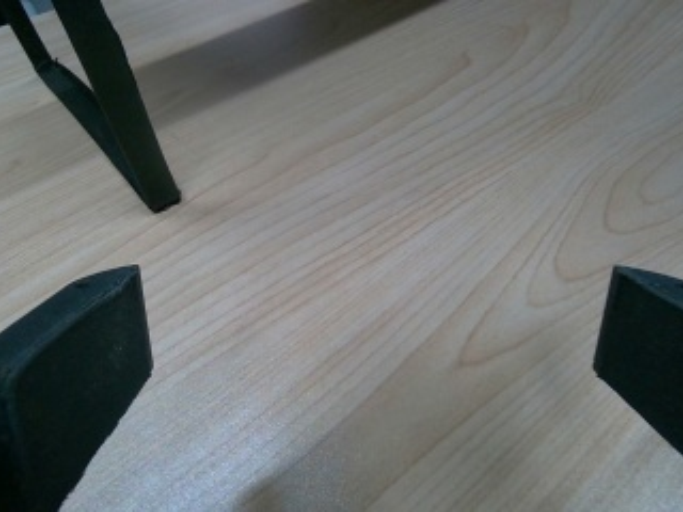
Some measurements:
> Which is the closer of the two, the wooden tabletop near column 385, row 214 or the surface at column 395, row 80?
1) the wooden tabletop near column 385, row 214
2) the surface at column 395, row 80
1
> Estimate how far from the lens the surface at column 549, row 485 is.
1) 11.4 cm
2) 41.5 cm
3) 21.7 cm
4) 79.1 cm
1
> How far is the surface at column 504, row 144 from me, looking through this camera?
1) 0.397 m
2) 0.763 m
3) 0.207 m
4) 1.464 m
3
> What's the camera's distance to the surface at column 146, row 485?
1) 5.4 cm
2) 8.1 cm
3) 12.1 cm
3
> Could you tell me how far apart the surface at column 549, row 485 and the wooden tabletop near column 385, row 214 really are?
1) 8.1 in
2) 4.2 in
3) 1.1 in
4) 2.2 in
2
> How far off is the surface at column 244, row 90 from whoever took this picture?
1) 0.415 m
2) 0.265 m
2
